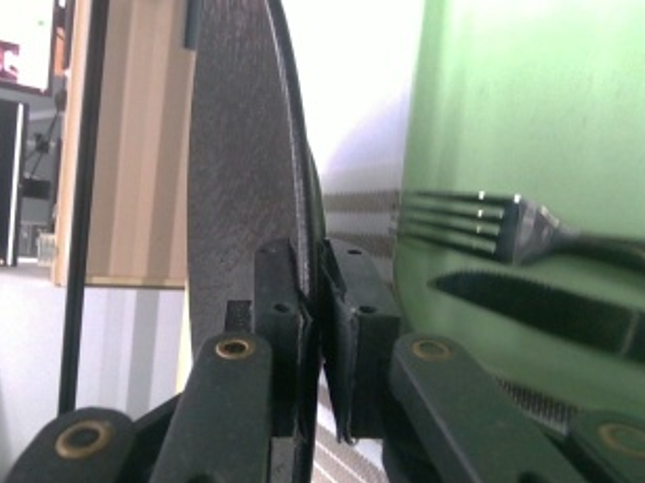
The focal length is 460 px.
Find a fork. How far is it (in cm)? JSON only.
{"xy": [511, 234], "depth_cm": 16.4}
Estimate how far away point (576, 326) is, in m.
0.142
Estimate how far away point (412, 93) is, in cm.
21.9
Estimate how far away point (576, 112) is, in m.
0.146
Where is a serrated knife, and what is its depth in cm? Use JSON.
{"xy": [618, 330], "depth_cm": 13.1}
